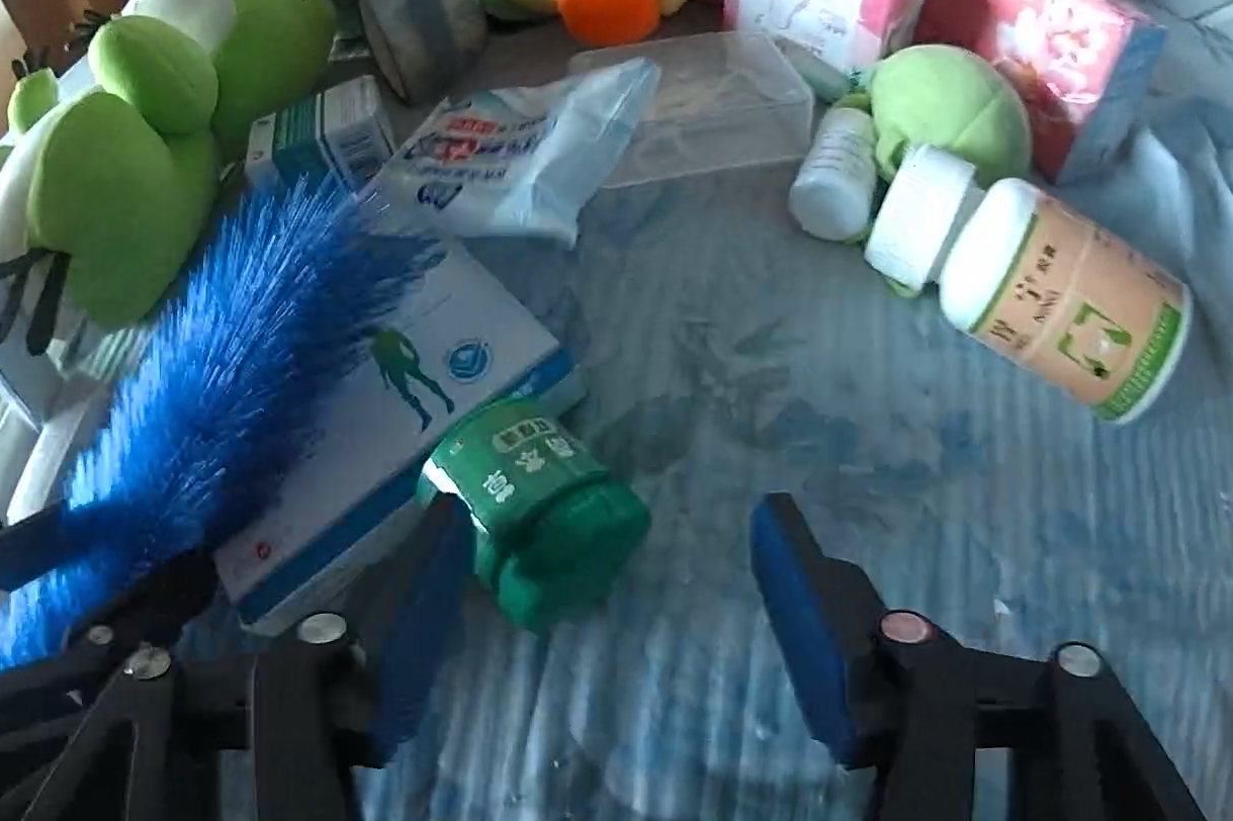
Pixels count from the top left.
> To tow the white pill bottle at [1031, 279] closer to the centre of the photo, which side of it should the rope be tied to, left or right?
left
> If you cut the picture in two and binned the half without the part of the box at [1076, 47], which half, right or left, did you bin?
left
> If you faced the camera, which of your ears, right or left, would be farther from the white pill bottle at [1031, 279]?
right
